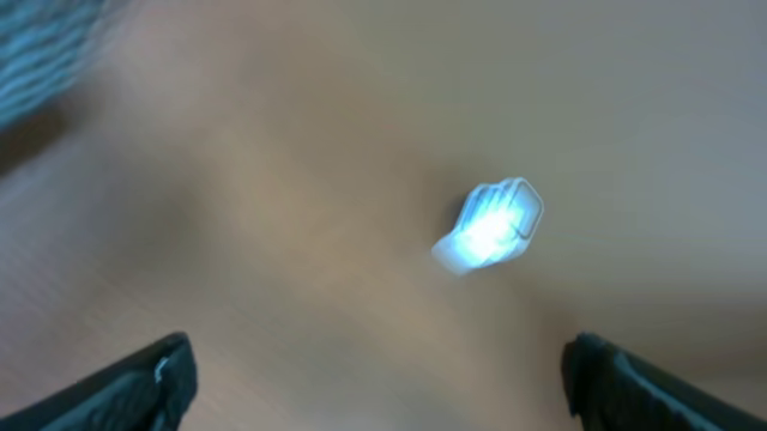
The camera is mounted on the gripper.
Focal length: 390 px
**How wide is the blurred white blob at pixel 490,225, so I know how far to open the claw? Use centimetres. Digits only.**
13.3

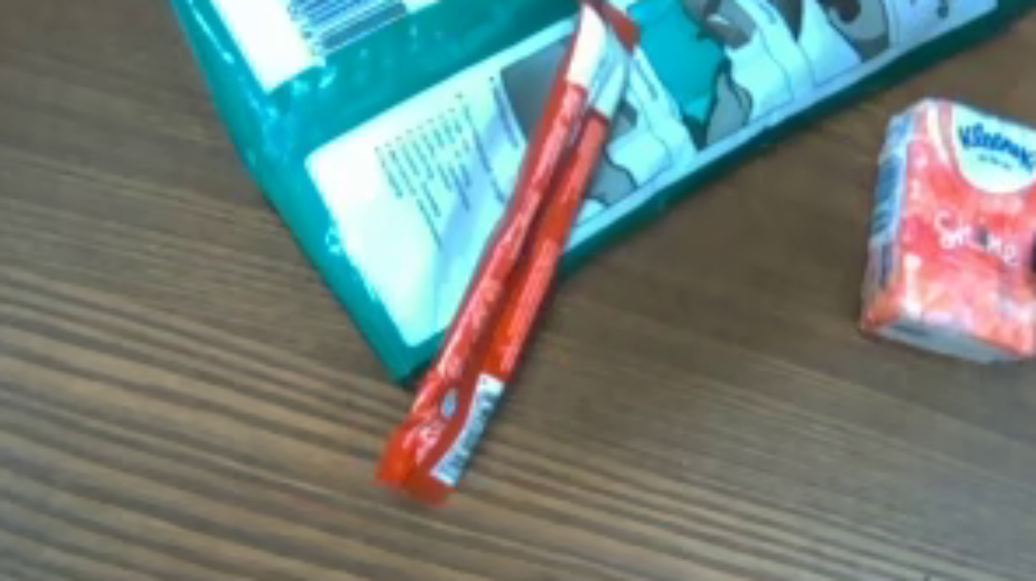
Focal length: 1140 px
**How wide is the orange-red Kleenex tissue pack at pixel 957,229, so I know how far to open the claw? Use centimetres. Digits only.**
5.0

